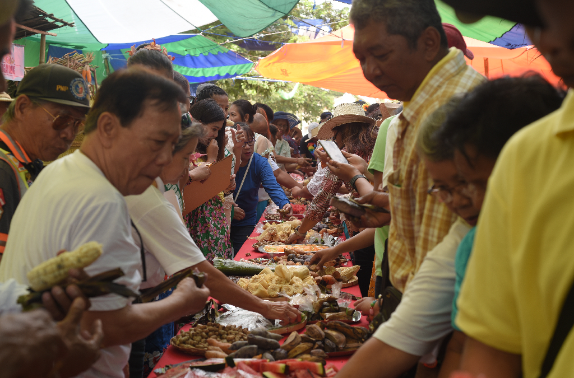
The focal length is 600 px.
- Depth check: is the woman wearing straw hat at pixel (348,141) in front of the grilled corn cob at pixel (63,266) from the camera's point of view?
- No.
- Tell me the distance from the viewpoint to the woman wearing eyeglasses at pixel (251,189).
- About 3.74 m.
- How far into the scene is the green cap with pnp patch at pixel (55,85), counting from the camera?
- About 2.07 m.
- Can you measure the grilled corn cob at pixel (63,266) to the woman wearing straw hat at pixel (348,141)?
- About 1.98 m.
